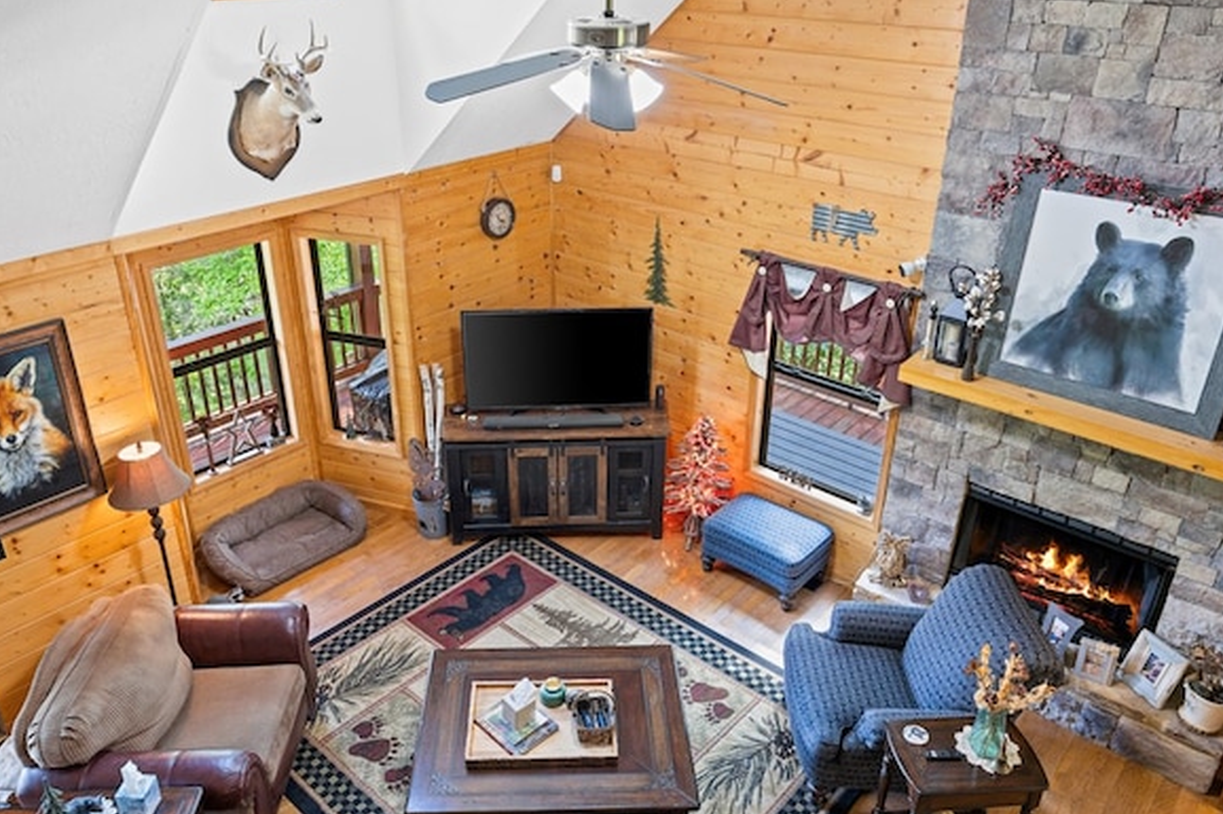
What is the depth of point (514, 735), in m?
4.293
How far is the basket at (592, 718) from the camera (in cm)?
435.5
